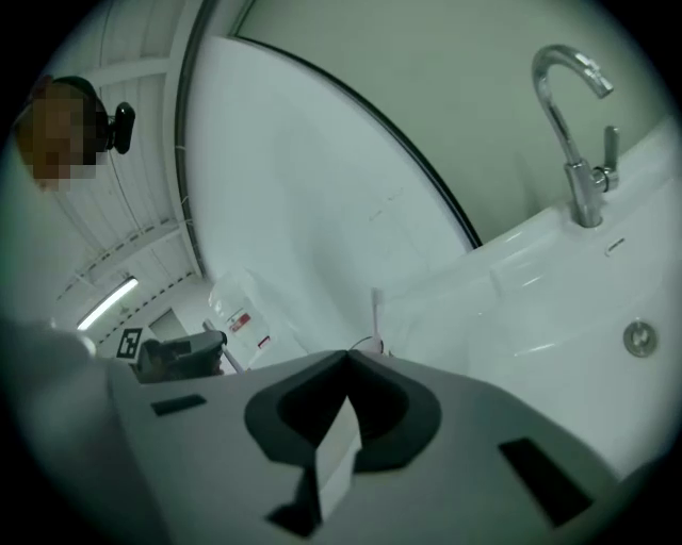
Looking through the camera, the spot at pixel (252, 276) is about 107 cm away.
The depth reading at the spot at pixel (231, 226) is 89 cm.
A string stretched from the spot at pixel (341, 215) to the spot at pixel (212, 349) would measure 41 cm.
